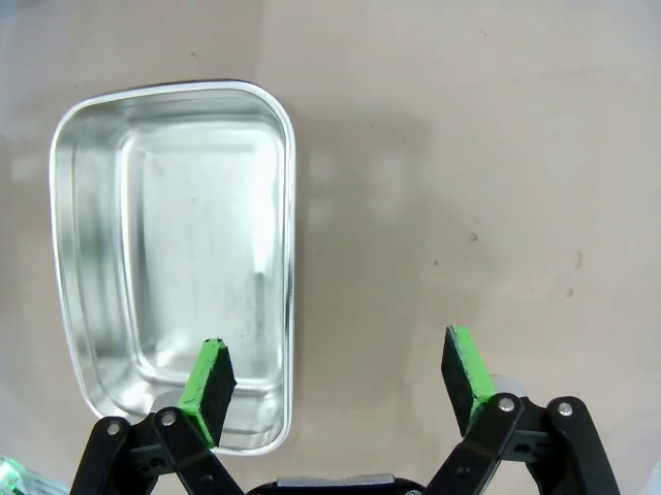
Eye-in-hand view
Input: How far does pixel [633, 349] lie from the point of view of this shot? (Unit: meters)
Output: 0.227 meters.
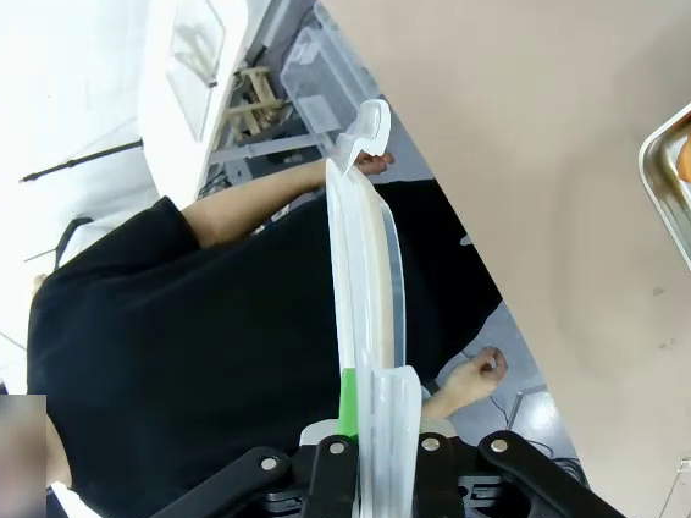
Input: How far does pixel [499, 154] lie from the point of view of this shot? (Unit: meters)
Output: 0.440 meters.
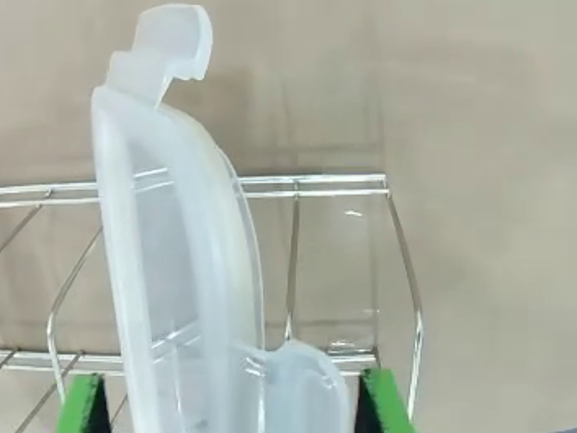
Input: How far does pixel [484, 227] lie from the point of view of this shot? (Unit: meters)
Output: 0.254 meters.
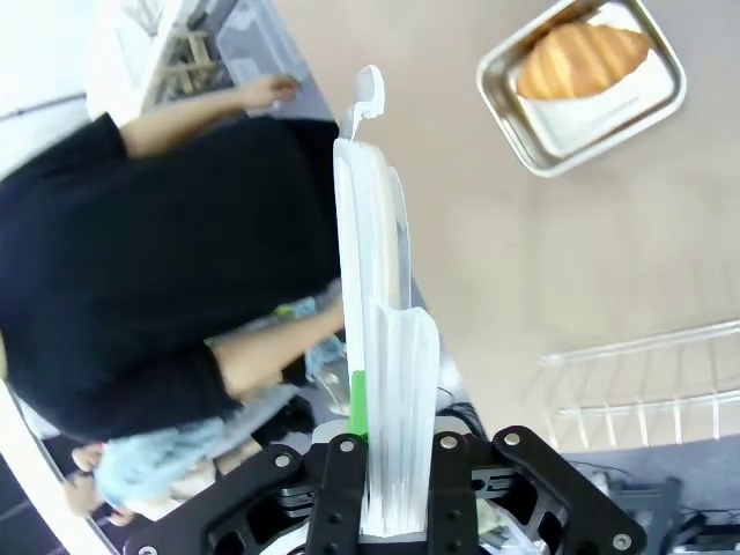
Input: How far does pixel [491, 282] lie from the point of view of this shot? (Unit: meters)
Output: 0.515 meters.
